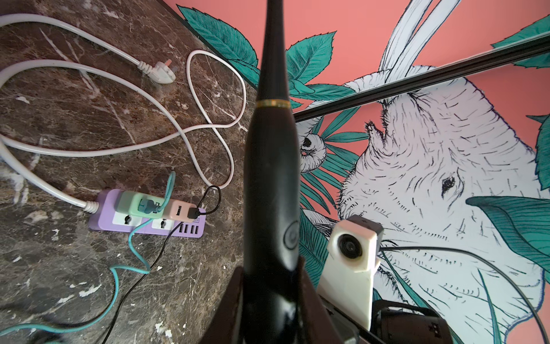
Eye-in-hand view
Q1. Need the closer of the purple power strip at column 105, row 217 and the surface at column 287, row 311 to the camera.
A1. Looks like the surface at column 287, row 311.

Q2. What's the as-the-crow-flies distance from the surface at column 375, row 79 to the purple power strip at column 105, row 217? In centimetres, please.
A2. Approximately 77.5 centimetres.

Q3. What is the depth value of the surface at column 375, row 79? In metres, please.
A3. The surface at column 375, row 79 sits about 0.654 metres away.

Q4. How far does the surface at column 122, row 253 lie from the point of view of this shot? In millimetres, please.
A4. I'd estimate 272 millimetres.

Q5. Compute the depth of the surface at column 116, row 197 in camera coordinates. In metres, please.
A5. About 0.249 metres.

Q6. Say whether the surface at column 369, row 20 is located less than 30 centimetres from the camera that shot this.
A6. No

